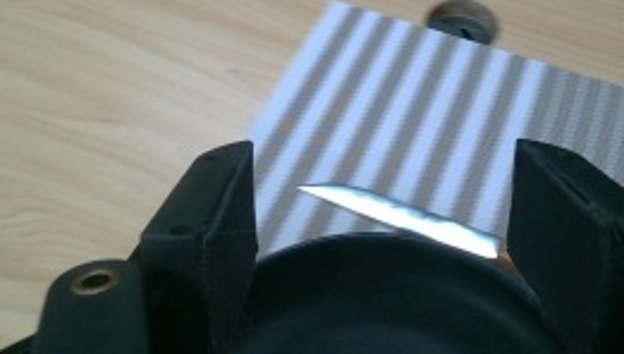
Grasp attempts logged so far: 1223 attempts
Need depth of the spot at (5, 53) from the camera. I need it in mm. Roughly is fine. Roughly 360 mm from the viewpoint.
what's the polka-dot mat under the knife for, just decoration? Not polka-dot, it's striped
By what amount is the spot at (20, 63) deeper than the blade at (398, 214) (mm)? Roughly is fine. 77 mm, approximately.
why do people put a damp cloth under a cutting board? It keeps the board from sliding around while you cut.
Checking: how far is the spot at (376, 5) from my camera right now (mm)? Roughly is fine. Its depth is about 354 mm.
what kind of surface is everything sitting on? Light wood-look tabletop
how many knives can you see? There is one knife in view.
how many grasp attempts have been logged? 1223 attempts
